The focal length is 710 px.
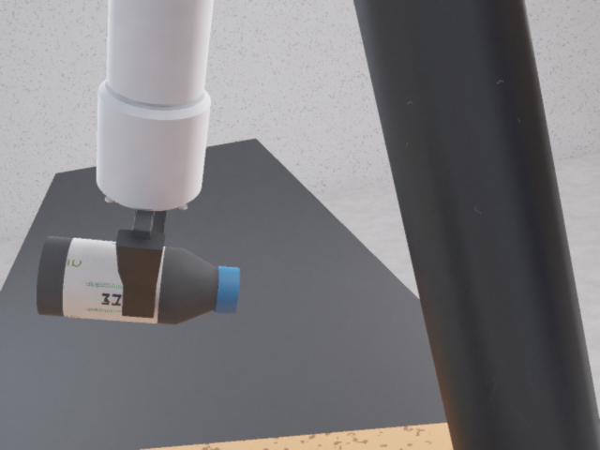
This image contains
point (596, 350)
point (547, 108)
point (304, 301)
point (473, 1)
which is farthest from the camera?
point (547, 108)

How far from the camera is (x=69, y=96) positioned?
3.439 m

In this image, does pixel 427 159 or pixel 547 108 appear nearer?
pixel 427 159

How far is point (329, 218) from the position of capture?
1106 millimetres

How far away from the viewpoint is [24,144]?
3.497 meters

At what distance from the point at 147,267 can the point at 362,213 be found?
115.88 inches

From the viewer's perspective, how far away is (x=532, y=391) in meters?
0.210

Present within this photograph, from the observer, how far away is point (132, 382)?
2.290ft

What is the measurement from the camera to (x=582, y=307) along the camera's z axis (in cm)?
213.9

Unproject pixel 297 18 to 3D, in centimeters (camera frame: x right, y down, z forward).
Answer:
(-1.1, -99.5, 339.9)

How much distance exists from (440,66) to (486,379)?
94 mm

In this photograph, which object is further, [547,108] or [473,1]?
[547,108]

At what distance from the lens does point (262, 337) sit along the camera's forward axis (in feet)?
2.470

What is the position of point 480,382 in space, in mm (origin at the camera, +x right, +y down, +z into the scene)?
(55, 48, 214)

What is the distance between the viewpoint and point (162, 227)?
17.99 inches

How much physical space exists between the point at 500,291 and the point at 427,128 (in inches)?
2.02

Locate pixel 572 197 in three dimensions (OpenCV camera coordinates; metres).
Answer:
(1.203, -0.122, 3.119)

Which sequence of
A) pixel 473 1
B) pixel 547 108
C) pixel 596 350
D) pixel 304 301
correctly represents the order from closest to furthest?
pixel 473 1 → pixel 304 301 → pixel 596 350 → pixel 547 108

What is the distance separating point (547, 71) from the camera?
3559 mm

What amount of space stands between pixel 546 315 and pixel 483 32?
3.28 inches

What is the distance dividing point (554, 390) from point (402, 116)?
9.3cm

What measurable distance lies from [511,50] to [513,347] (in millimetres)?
85

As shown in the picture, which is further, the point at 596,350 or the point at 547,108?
the point at 547,108
